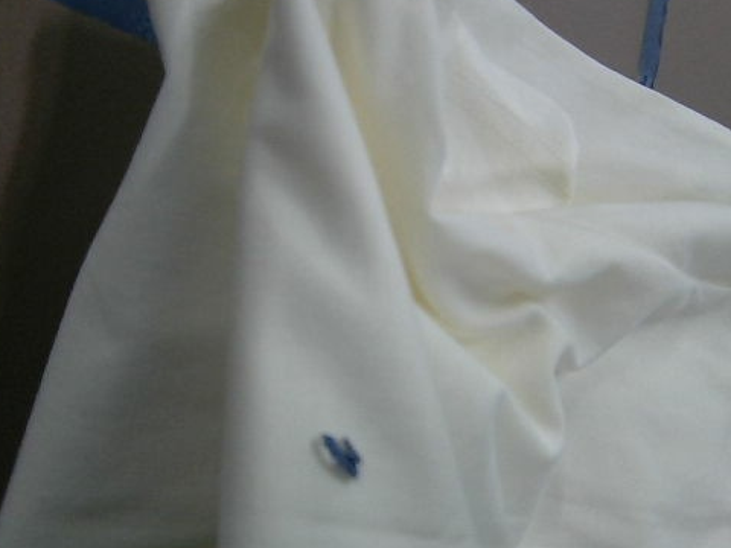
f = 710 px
Please tell me the depth of the spot at [357, 344] as seen from the camera. [millimeters] Roughly is fine. Number only.
=> 144
Which one is farther, camera-wise: the spot at [472, 72] or the spot at [453, 530]?
=> spot at [472, 72]
In terms of distance from the camera, does the spot at [242, 516] exceed the spot at [660, 157]? Reply YES or NO.
=> NO.
So how far away from us is the spot at [603, 40] in this picture? [millimeters] Roughly is fine. Number only.
=> 251
What distance is the spot at [390, 410] from the camera at? [millimeters] Roughly is fine. Number only.
=> 144
How far off is the spot at [242, 516] from the spot at [660, 157]? [millimeters] Roughly is fine. Number only.
=> 194
